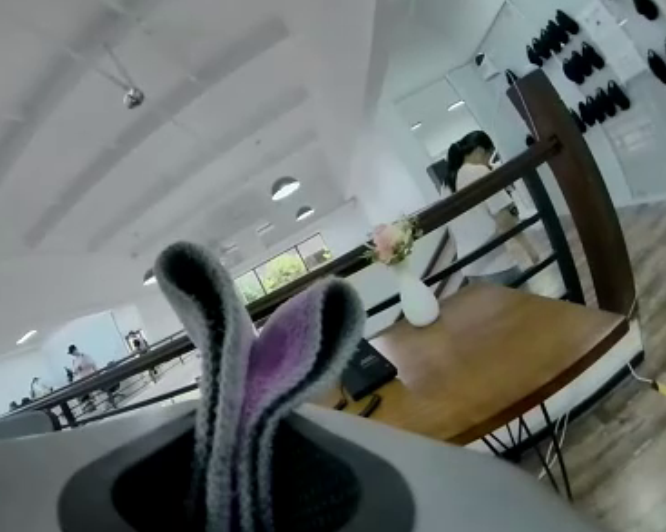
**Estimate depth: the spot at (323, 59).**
Seen from the camera, the spot at (323, 59) lies at a depth of 2.89 m.

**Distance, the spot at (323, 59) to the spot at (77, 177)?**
The estimated distance from the spot at (77, 177) to the spot at (323, 59) is 4.02 m.

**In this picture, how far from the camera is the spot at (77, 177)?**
The distance between the lens and the spot at (77, 177) is 2.95 m.

